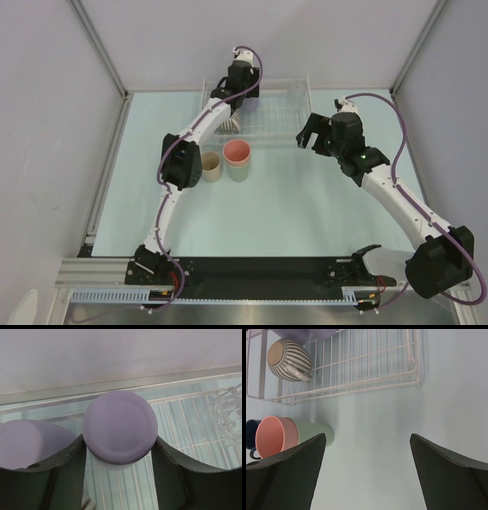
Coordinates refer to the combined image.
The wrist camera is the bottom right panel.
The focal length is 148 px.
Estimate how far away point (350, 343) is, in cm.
40.3
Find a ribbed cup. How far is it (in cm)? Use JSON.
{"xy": [288, 355], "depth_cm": 33.7}
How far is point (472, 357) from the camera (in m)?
0.280
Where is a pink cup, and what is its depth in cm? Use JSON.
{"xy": [274, 436], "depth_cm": 31.5}
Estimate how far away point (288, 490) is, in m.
0.082
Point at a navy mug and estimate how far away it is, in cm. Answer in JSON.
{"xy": [251, 431], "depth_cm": 46.1}
